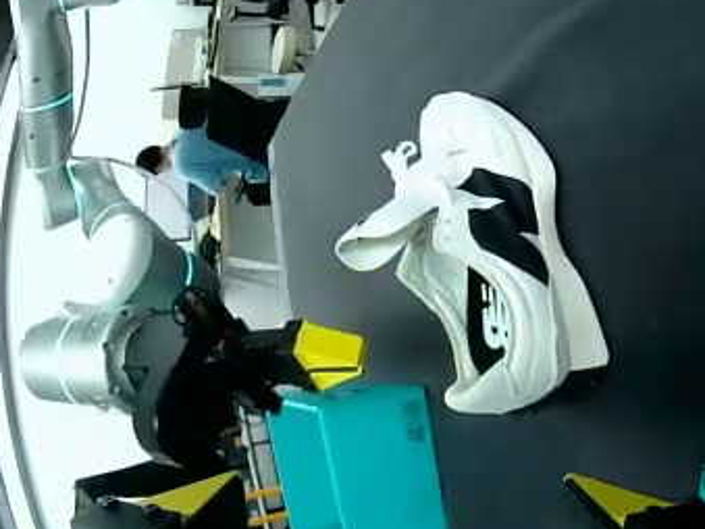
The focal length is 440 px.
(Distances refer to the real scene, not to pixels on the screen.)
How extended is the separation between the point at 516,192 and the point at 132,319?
323mm

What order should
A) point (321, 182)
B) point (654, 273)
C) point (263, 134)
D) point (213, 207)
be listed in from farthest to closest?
1. point (213, 207)
2. point (263, 134)
3. point (321, 182)
4. point (654, 273)

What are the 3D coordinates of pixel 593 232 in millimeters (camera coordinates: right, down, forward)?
(177, -28, 291)

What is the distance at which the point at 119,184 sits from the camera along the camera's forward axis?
3045 millimetres

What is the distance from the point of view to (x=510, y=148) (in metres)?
0.323

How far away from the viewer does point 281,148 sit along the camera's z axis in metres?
1.085

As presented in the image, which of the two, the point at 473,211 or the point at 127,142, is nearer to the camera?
the point at 473,211

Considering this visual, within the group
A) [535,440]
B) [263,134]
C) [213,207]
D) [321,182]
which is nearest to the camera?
[535,440]

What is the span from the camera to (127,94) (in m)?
3.208

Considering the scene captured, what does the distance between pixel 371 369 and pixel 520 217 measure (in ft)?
1.375

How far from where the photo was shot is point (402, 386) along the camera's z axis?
54.7 cm

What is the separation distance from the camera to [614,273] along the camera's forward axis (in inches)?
10.84

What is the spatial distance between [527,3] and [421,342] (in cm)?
39.9

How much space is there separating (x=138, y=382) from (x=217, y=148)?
7.011ft

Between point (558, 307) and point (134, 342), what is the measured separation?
326mm

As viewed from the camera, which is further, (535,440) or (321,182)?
(321,182)

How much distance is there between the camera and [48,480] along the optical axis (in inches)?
93.71

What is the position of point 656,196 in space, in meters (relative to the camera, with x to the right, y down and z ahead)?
(0.198, -0.051, 0.239)

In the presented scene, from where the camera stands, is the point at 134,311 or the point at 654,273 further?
the point at 134,311

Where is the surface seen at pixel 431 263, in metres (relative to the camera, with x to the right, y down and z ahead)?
(0.063, -0.001, 0.349)

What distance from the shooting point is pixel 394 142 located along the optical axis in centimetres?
56.3

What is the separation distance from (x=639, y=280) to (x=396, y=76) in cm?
41.7

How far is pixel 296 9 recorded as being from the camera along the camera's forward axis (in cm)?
319.9
